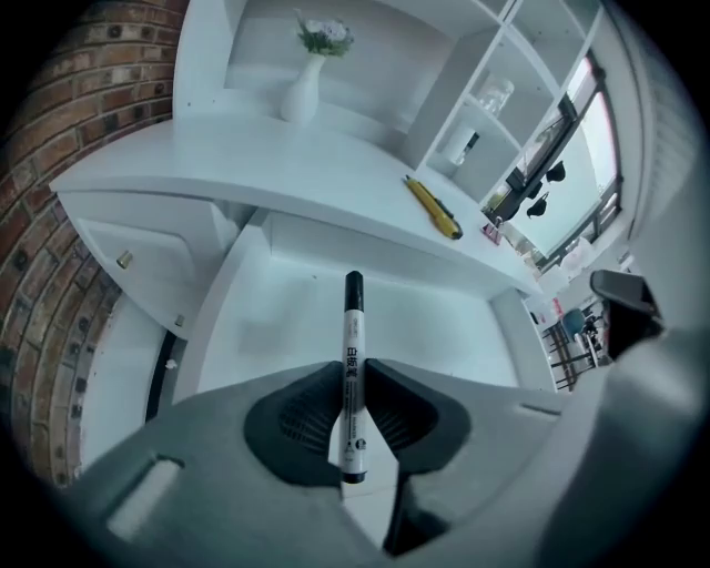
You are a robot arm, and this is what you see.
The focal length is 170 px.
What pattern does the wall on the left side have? It has a brick pattern, with reddish-brown bricks laid in rows.
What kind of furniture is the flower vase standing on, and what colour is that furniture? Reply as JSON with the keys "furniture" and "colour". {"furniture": "desk with shelves", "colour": "white"}
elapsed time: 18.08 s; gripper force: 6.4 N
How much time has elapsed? 18.08 s
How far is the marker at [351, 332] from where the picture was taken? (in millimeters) 116 millimeters
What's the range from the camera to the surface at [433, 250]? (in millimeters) 154 millimeters
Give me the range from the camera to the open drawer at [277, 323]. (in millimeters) 178 millimeters
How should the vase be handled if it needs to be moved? Grip it gently and keep it upright.
